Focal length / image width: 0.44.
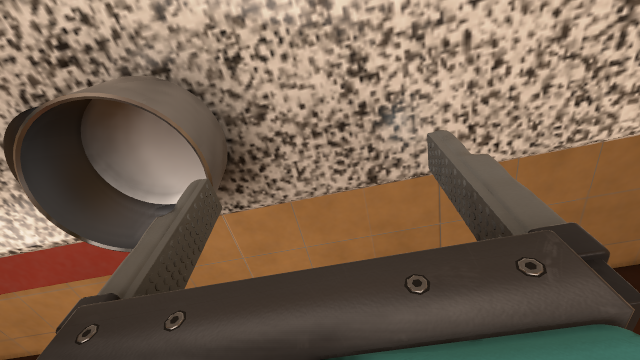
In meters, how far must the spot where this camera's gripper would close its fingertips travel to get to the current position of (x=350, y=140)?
0.113

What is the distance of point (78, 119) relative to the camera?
0.225 meters

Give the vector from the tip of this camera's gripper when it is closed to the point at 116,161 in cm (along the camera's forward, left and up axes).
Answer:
(9.8, 17.1, 1.2)

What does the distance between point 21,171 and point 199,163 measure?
4.35 inches

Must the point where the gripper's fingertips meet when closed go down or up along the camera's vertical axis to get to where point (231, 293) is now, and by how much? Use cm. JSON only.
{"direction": "down", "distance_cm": 2.9}

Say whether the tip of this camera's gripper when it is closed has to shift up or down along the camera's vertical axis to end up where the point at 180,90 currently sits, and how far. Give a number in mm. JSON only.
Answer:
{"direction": "up", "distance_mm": 63}

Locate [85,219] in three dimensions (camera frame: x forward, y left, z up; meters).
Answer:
(0.218, 0.173, -0.029)

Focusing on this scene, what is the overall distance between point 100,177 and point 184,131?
12.7 centimetres

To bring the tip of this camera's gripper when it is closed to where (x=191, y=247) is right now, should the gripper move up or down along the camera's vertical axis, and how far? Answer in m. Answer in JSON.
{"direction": "down", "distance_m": 0.032}

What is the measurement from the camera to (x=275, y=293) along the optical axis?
0.206ft

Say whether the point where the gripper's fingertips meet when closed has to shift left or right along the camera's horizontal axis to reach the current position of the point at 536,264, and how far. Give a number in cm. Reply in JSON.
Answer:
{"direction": "right", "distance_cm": 4.1}

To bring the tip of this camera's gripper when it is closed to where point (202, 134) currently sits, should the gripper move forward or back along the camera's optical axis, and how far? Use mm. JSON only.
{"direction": "forward", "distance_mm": 50}

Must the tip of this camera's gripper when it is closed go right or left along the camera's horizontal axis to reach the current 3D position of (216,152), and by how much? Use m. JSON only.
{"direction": "left", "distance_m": 0.075}

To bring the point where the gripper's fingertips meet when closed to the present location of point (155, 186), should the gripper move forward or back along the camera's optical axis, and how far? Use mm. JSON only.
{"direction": "forward", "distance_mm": 113}

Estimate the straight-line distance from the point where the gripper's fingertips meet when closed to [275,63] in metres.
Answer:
0.116

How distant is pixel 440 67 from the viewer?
22.8 centimetres

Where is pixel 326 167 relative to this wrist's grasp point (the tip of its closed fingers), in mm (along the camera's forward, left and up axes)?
(118, -7, 8)

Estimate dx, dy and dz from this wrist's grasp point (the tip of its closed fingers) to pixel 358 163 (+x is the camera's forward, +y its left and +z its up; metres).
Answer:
(0.116, -0.036, 0.011)

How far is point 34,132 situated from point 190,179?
107mm

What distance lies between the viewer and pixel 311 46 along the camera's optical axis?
0.219 m
